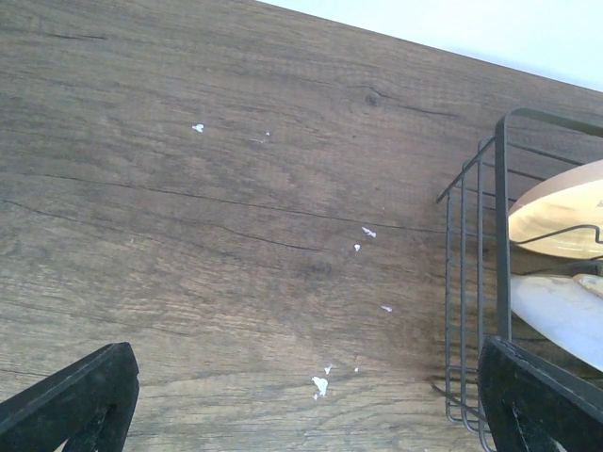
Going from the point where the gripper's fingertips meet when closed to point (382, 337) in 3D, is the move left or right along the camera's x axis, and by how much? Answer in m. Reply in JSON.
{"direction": "right", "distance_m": 0.067}

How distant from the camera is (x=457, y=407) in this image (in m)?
0.317

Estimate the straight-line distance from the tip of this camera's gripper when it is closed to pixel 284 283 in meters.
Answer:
0.221

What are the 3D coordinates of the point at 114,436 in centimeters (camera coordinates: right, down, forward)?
(-4.4, 4.8, 8.4)

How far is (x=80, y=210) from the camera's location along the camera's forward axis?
296 millimetres

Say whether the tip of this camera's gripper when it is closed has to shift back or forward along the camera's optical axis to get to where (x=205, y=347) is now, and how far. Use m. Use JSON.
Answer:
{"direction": "forward", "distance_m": 0.193}

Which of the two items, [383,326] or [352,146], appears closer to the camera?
[383,326]

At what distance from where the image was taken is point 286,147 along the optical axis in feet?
1.150

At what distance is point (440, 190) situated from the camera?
1.228 feet

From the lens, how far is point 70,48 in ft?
1.087

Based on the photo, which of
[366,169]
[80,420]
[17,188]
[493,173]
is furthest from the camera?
[493,173]

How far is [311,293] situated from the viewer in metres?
0.318

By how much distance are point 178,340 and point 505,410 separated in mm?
253

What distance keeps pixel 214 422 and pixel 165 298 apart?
0.102 metres

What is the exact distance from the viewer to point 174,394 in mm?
275

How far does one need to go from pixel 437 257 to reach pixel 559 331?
0.127m

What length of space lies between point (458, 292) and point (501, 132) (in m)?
0.154

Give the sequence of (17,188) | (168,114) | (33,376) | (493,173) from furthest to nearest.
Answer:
(493,173), (168,114), (17,188), (33,376)

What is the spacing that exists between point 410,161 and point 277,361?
23.2 cm

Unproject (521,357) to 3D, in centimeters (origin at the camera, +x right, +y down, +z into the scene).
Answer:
(4.6, 2.7, 7.8)

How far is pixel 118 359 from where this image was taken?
8.6 cm

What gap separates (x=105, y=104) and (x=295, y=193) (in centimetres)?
18.5

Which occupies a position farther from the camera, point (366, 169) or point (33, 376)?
point (366, 169)

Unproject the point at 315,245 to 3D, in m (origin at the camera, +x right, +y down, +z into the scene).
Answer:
(0.009, 0.014, 0.330)

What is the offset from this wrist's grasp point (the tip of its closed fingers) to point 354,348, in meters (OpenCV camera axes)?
(0.041, 0.067, 0.218)

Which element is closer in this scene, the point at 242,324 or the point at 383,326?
the point at 242,324

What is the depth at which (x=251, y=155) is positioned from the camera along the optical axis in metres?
0.340
